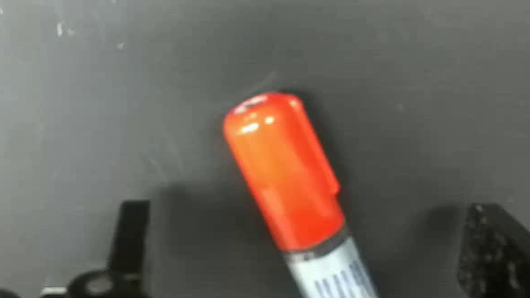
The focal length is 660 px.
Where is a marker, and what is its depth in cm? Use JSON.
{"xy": [271, 136], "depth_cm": 15.5}
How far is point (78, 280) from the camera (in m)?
0.12
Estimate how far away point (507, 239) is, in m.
0.14
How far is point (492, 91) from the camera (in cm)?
16.4
